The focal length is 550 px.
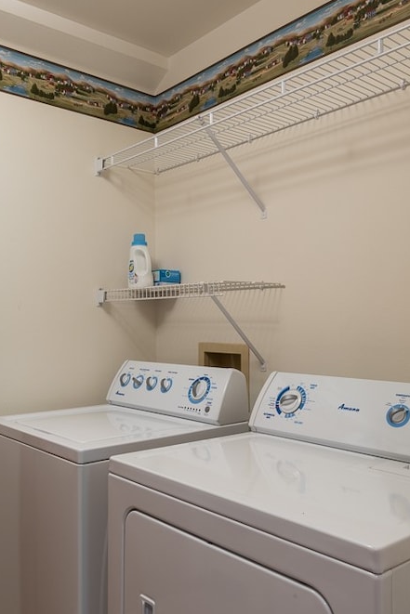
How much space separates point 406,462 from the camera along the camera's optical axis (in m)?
1.40

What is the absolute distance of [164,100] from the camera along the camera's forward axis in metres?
2.71

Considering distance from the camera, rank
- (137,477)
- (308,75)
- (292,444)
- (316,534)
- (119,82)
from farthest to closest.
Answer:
1. (119,82)
2. (308,75)
3. (292,444)
4. (137,477)
5. (316,534)

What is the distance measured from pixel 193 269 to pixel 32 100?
1.00 metres

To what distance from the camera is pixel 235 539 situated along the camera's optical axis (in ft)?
3.49

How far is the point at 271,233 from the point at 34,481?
124 cm

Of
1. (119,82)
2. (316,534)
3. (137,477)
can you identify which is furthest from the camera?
(119,82)

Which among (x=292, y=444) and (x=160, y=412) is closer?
(x=292, y=444)

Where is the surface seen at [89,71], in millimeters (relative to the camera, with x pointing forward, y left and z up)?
(2494, 528, 1075)

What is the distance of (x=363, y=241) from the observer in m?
1.84

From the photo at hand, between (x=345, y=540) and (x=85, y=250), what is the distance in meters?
1.86

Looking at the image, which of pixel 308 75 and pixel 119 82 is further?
pixel 119 82

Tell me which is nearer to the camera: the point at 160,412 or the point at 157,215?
the point at 160,412

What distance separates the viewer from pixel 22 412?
2.21m

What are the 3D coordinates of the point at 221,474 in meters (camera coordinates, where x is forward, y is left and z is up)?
(1.26, -0.04, -0.39)

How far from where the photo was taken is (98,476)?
1.51 m

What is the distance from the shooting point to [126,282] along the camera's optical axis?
2624mm

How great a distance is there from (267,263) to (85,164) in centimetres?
97

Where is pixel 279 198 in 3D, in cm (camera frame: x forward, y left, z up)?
(213, -28, 42)

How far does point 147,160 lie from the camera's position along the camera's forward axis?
2621mm

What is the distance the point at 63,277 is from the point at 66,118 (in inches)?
27.8

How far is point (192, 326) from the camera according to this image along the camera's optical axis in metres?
2.54

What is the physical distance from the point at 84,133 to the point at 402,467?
6.30 ft
